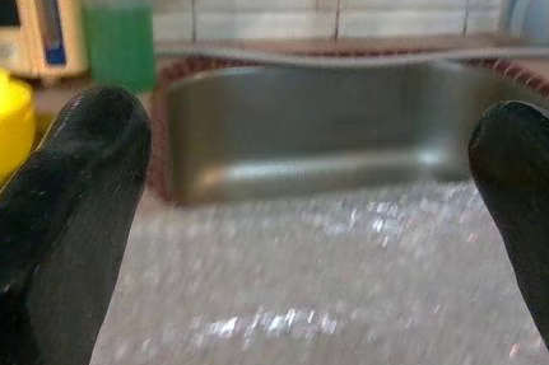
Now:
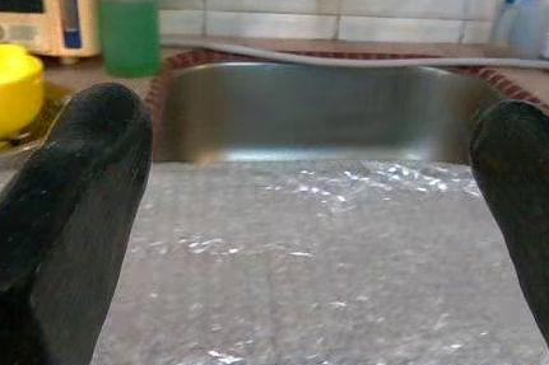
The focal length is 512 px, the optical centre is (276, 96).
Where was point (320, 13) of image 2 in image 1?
[319, 9]
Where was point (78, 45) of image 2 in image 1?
[62, 62]
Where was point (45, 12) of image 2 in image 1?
[21, 25]
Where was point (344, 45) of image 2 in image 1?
[346, 42]
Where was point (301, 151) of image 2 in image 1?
[307, 161]
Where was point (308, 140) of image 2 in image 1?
[316, 147]
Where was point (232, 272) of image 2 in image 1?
[321, 355]
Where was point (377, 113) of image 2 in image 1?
[387, 114]
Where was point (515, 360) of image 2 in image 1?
out of view
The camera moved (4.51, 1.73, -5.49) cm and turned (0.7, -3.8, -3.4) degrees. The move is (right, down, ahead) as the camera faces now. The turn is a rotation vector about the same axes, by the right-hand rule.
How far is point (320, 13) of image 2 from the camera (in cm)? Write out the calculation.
Same point in image 1: (319, 9)
Lens distortion: small
Corrected for the turn = (319, 9) rotated by (-0.7, 3.8, 3.4) degrees = (358, 18)
Shift in x = 358 - 320 = 38 px
Pixels from centre = 358 - 276 = 82 px
Depth = (focal length * move right - pixels from centre * move ahead) / shift = (512 * 4.51 - 82 * (-5.49)) / 38 = (2309.12 - (-450.18)) / 38 = 2759.3 / 38 = 72.6 cm
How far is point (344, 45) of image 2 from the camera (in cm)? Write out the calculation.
Same point in image 1: (346, 42)
Lens distortion: small
Corrected for the turn = (346, 42) rotated by (-0.7, 3.8, 3.4) degrees = (384, 53)
Shift in x = 384 - 344 = 40 px
Pixels from centre = 384 - 276 = 108 px
Depth = (focal length * move right - pixels from centre * move ahead) / shift = (512 * 4.51 - 108 * (-5.49)) / 40 = (2309.12 - (-592.92)) / 40 = 2902.04 / 40 = 72.6 cm
